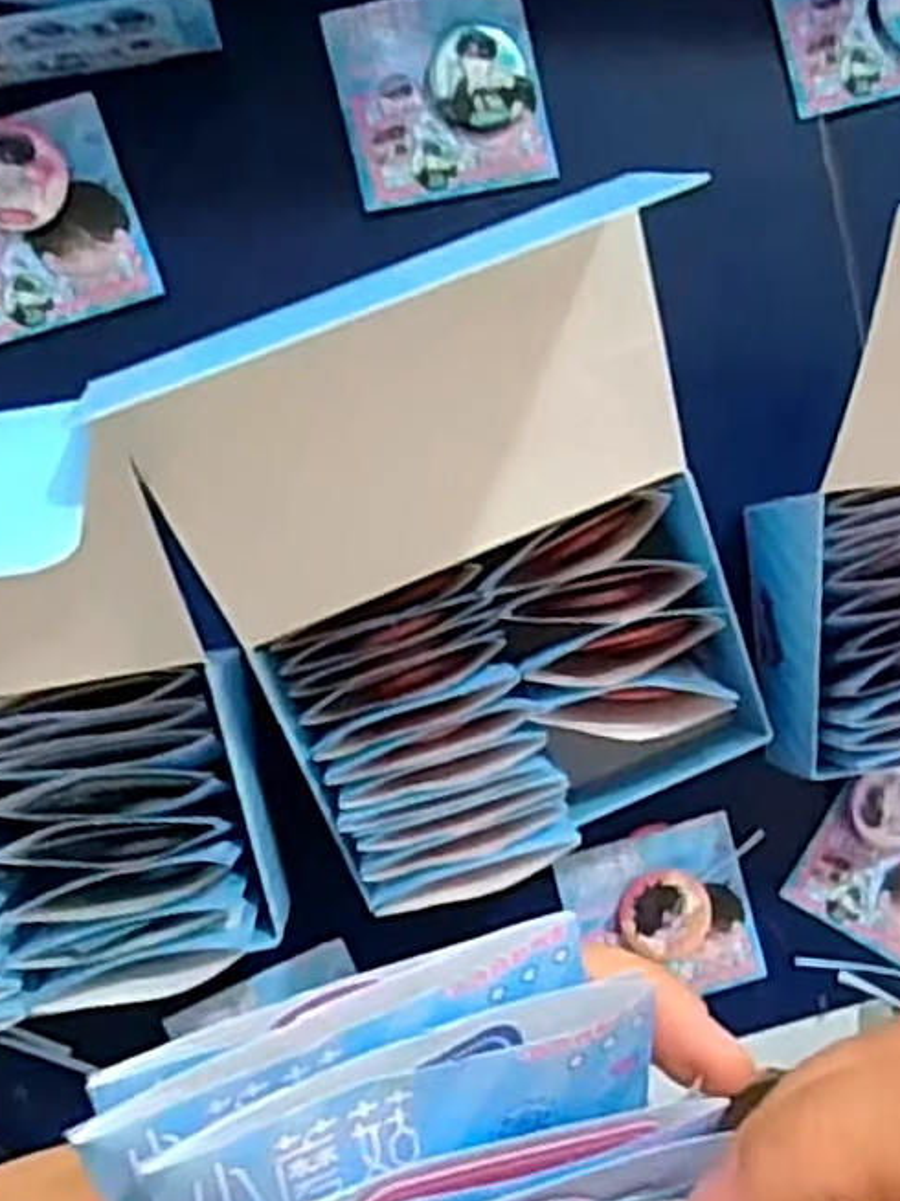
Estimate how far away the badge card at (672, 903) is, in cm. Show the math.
Endpoints: (562, 906), (741, 865)
Actual size ≈ 7.0 cm
Size in the image = √((741 - 562)² + (906 - 865)²) = 184 px
Focal length ≈ 1200 px
Distance = focal length × actual size / size in the image = 1200 × 7.0 / 184 = 45.7 cm
